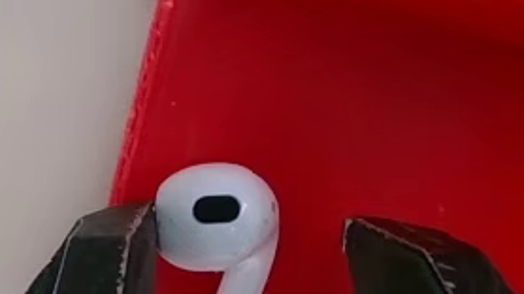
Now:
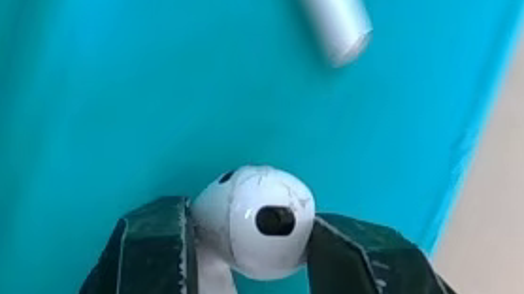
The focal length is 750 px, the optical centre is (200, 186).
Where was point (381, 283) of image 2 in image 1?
on the gripper
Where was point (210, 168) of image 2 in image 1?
out of view
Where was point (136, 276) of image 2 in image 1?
on the gripper
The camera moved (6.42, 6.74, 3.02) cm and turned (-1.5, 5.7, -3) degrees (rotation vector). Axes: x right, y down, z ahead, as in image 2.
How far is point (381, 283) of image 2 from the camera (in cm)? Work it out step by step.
Same point in image 1: it moves with the camera, so can't triangulate
Estimated depth: about 7.5 cm
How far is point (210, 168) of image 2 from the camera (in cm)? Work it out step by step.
Same point in image 1: out of view, so can't triangulate
Estimated depth: about 10.5 cm
